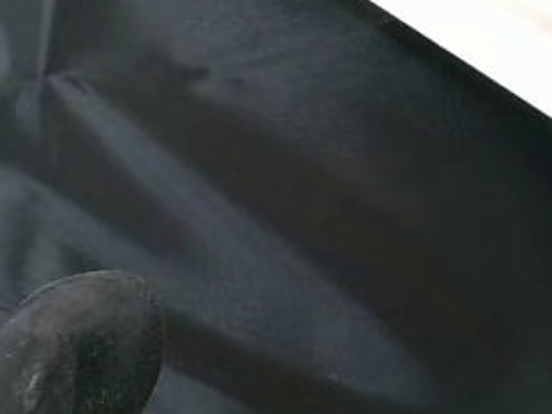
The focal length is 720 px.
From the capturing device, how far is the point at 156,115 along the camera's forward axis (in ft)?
0.89

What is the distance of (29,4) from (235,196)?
184mm

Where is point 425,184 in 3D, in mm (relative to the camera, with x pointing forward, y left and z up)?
(219, -46, 7)

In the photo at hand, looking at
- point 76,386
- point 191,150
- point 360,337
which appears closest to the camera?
point 76,386

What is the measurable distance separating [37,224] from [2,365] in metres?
0.18

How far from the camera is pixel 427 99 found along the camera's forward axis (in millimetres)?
243

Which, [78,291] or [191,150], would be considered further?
[191,150]

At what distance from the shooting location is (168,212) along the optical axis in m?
0.23

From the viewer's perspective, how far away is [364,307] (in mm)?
194

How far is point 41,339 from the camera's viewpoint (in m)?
0.07

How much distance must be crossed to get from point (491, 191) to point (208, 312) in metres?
0.09

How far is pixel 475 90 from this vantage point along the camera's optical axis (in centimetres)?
24.1

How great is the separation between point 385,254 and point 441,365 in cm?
3.9

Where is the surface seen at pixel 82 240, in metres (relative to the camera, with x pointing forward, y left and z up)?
(0.235, 0.063, -0.011)

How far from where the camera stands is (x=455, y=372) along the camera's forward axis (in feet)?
0.58

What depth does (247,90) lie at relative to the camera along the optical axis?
269 mm

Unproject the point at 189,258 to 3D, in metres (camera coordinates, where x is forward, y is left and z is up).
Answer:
(0.220, 0.026, -0.016)

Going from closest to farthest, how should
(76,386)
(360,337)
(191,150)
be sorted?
1. (76,386)
2. (360,337)
3. (191,150)

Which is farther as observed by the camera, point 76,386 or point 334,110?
point 334,110

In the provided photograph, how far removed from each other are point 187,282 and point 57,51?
153mm

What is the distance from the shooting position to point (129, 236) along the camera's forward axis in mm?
231

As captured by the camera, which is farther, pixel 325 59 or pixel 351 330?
pixel 325 59

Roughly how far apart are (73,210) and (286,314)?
0.09 meters
